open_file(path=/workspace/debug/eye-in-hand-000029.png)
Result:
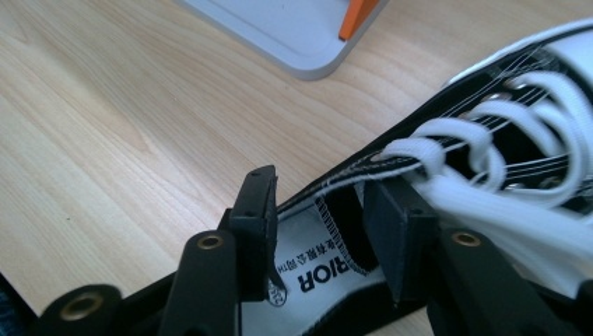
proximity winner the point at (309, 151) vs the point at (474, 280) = the point at (474, 280)
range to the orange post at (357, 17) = 17.2cm
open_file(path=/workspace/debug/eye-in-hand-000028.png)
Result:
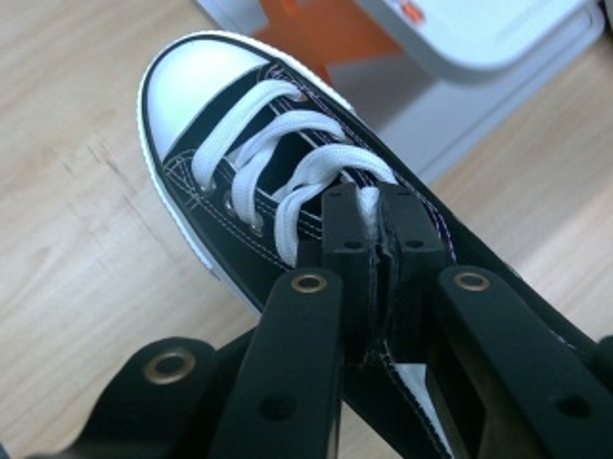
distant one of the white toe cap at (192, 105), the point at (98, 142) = the point at (98, 142)
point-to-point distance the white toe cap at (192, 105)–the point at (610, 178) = 30.5cm
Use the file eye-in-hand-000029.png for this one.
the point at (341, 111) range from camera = 18.8cm
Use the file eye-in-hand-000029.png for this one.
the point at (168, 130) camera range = 20.2cm
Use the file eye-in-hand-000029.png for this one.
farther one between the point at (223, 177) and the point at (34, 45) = the point at (34, 45)
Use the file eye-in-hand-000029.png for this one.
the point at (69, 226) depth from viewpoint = 19.8cm
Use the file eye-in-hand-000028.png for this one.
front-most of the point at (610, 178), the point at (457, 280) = the point at (457, 280)
